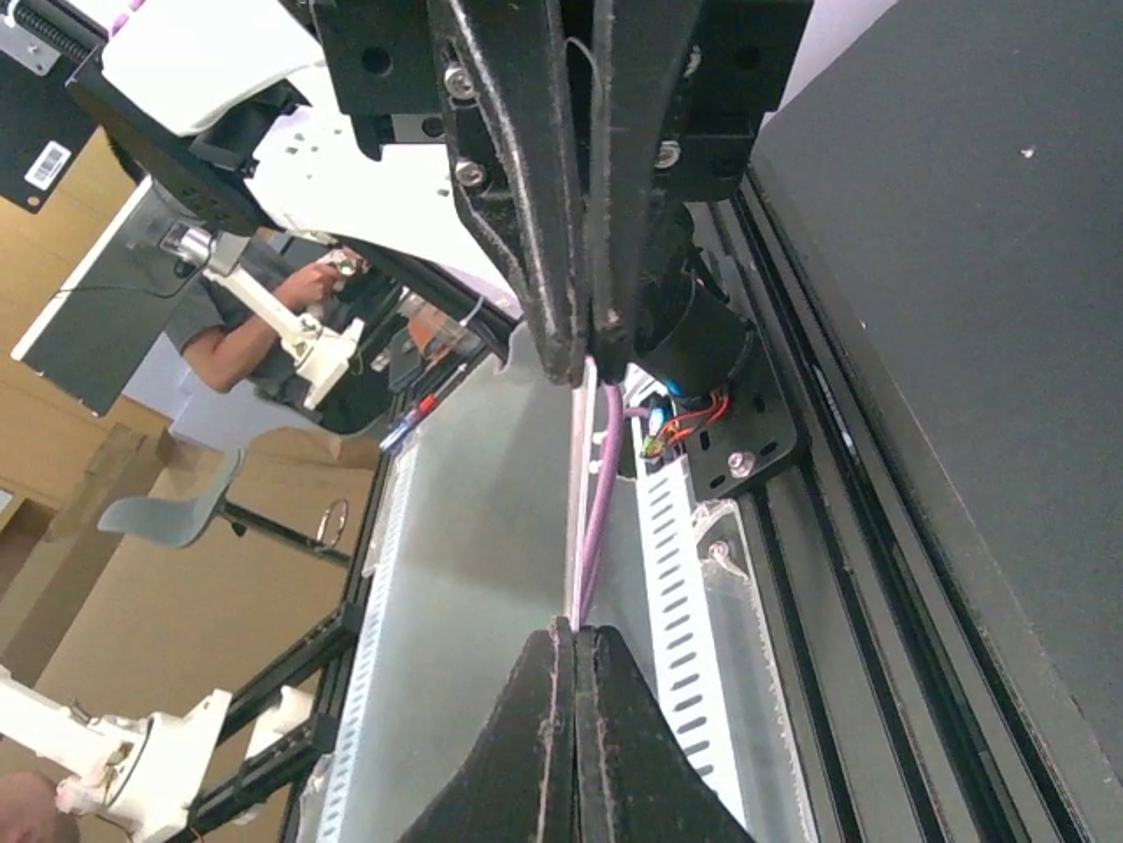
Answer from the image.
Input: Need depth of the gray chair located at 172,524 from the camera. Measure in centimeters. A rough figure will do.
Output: 207 cm
